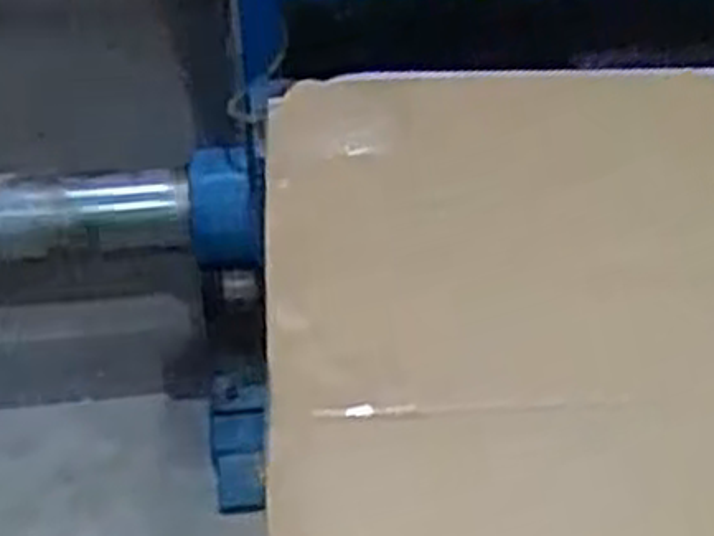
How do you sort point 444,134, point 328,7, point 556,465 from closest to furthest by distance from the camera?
1. point 556,465
2. point 444,134
3. point 328,7

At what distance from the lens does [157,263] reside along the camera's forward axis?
159.3cm

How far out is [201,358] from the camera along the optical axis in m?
1.682

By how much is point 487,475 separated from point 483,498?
0.014m

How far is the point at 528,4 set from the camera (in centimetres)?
170.1

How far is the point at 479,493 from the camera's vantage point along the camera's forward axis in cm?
63.9

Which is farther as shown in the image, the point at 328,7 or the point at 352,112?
the point at 328,7

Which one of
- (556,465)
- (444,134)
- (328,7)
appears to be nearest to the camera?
(556,465)

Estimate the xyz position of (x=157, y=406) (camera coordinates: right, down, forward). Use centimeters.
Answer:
(-25.7, 17.9, 164.7)

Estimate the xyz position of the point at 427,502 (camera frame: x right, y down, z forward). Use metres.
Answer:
(0.036, 0.118, 0.634)

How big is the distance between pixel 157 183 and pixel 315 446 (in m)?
0.961

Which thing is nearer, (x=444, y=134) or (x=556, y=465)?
(x=556, y=465)

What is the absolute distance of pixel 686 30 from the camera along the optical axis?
1.742 m

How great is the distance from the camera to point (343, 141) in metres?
0.856

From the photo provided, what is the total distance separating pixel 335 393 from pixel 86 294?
3.805 feet

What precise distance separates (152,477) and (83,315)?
0.998 ft

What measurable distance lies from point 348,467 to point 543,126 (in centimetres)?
32.5

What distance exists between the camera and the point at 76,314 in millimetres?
1775

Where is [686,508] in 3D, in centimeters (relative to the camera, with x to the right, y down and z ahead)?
(17.1, 12.5, 64.1)

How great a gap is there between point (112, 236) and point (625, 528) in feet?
3.447

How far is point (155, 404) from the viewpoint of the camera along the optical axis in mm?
1650

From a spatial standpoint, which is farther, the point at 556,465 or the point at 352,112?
the point at 352,112

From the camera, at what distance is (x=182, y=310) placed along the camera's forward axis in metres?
1.727
